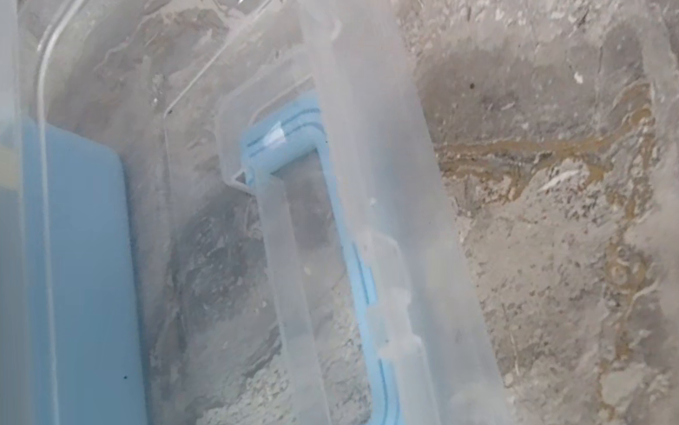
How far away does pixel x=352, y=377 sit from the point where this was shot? About 178 millimeters
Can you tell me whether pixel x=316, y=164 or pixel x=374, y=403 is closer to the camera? Pixel x=374, y=403
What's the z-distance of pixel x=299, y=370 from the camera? About 196 millimeters
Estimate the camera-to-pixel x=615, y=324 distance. About 124 millimeters
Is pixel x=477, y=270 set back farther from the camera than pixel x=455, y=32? No
